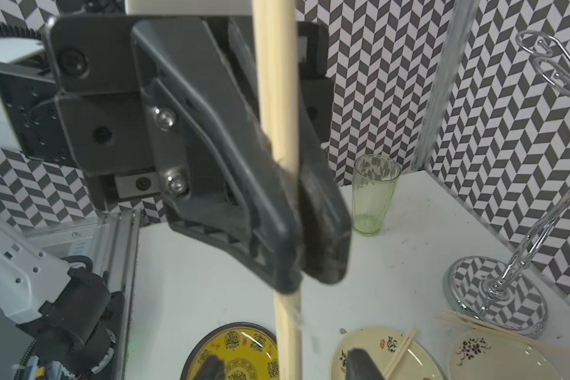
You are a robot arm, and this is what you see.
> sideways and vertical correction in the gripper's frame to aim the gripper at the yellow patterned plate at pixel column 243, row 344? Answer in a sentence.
Move the gripper 3.7 centimeters to the left and 30.9 centimeters down.
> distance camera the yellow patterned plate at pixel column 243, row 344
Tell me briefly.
Its depth is about 46.4 centimeters.
